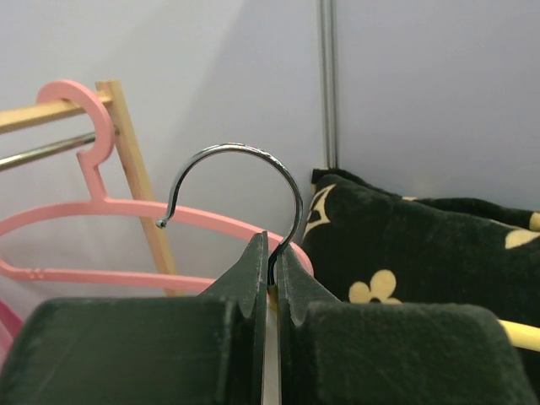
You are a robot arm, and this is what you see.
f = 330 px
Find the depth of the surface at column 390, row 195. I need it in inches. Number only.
28.7
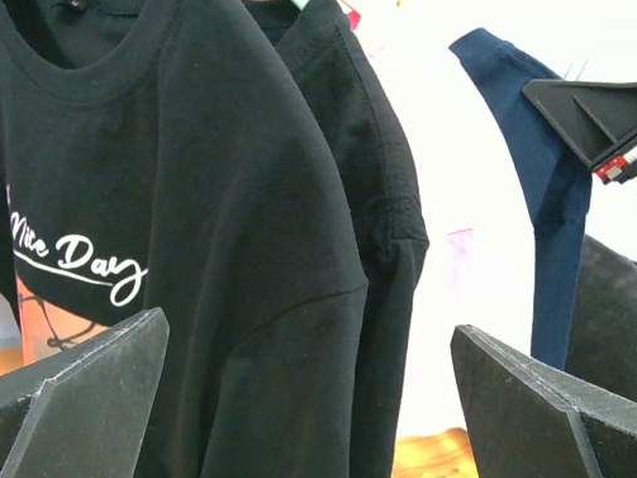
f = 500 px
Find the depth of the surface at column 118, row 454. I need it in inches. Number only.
4.4
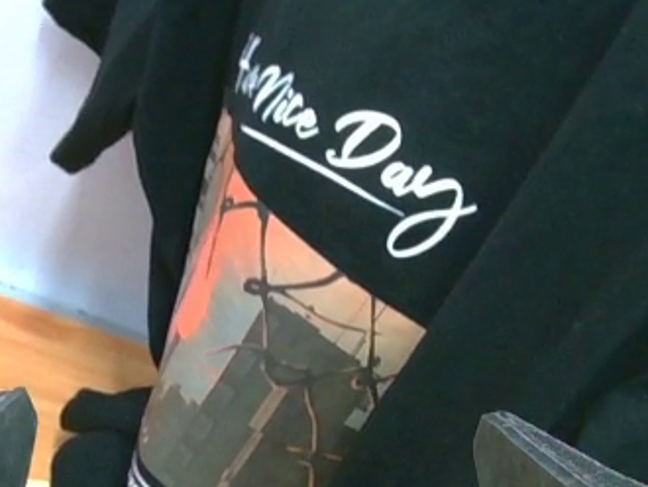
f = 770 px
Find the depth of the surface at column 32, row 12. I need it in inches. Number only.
21.0
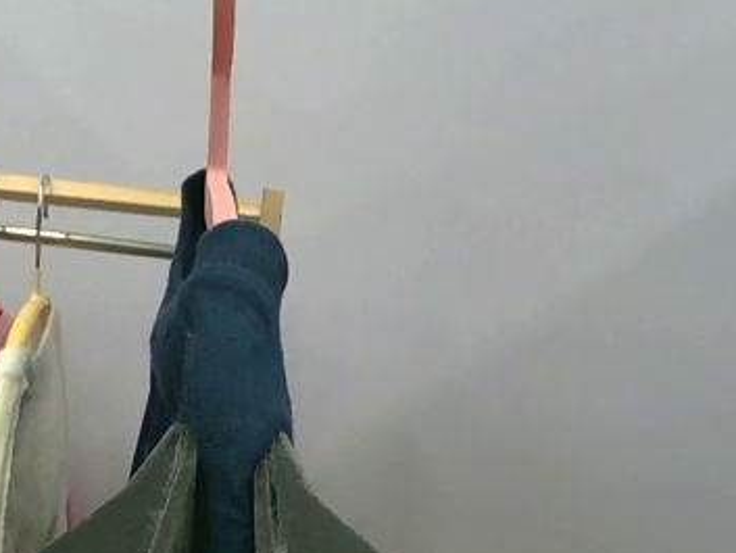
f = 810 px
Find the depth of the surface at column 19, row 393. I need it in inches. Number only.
16.0
